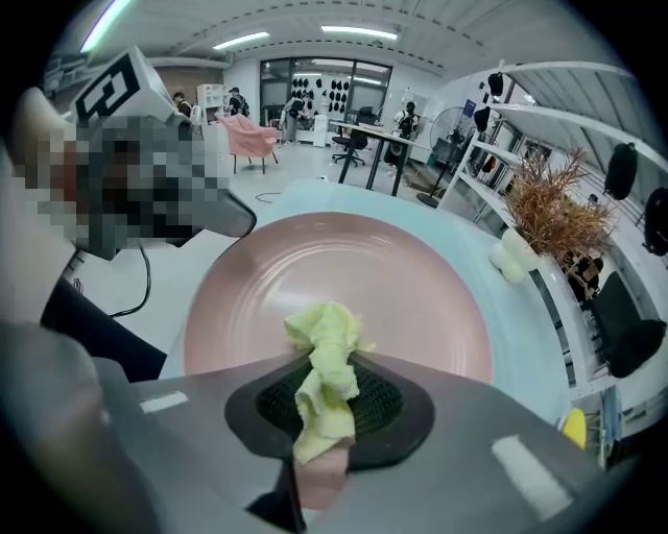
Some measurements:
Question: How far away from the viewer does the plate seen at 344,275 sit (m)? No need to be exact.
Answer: ~0.16 meters

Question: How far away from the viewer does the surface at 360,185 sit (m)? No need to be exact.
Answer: ~2.07 meters

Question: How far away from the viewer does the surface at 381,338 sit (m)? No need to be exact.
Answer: ~0.13 meters

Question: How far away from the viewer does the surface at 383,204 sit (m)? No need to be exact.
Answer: ~0.28 meters

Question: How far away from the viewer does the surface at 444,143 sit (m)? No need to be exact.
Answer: ~2.66 meters

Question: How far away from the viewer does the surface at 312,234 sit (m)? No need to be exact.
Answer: ~0.17 meters

